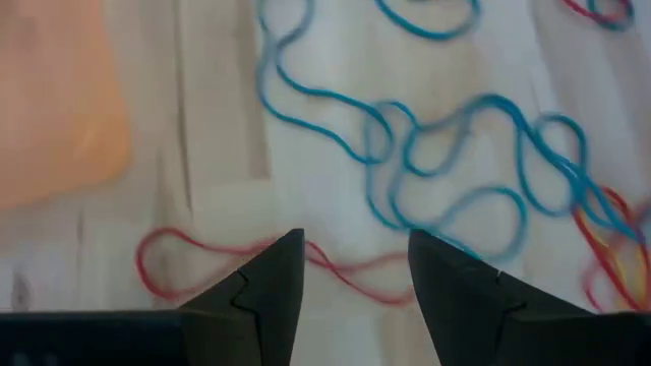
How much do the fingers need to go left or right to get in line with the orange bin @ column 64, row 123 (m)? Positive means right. -0.153
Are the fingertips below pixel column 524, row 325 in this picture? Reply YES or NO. NO
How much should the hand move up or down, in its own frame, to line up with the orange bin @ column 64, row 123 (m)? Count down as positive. -0.027
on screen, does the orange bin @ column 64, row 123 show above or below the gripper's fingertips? above
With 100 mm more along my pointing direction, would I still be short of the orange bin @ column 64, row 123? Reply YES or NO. NO
